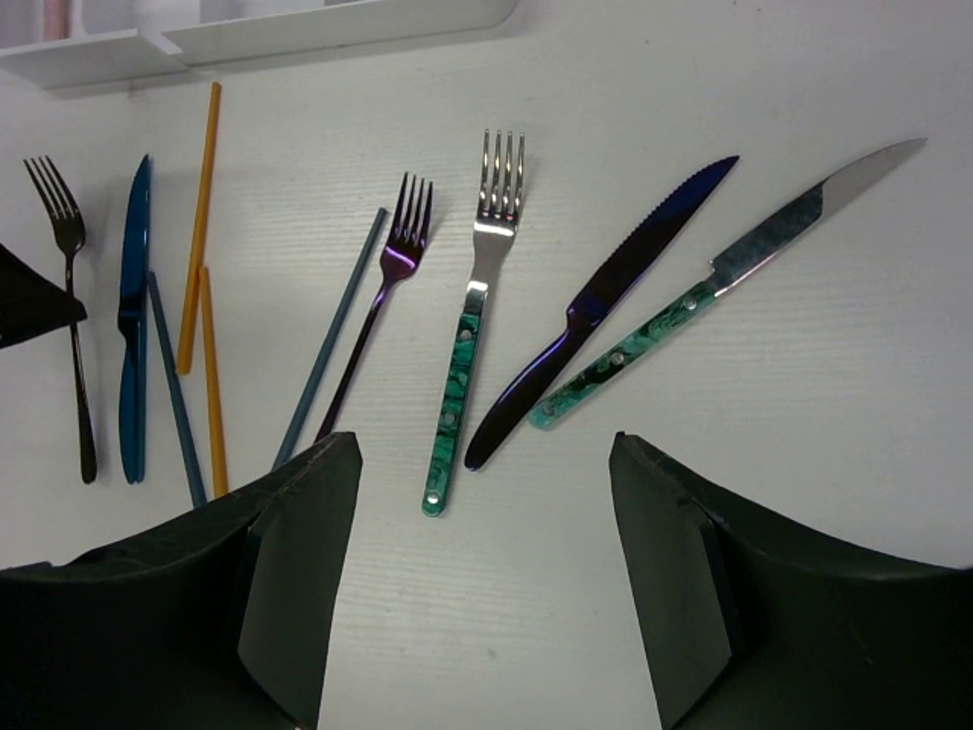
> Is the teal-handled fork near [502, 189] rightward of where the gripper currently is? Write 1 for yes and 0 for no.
1
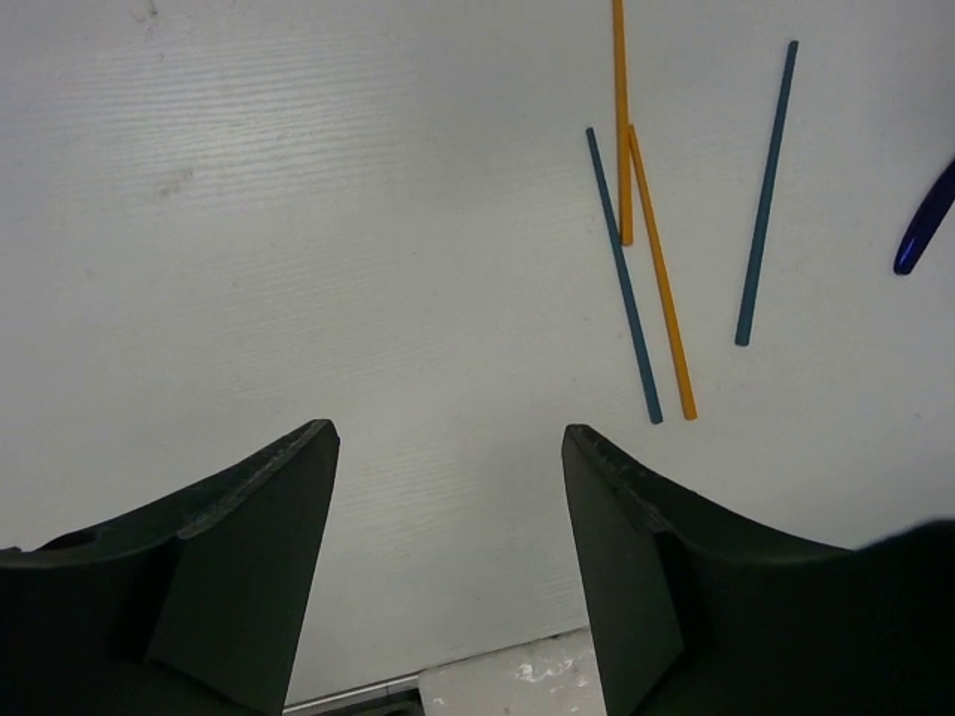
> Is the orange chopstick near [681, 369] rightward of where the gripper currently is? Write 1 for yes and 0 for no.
1
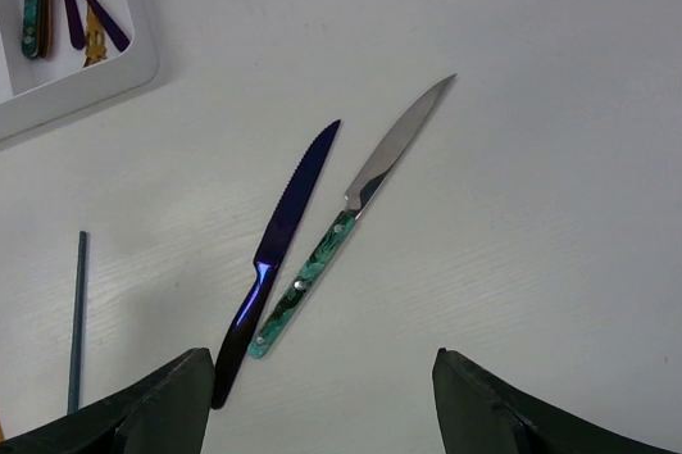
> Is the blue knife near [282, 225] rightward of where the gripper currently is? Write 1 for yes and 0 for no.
0
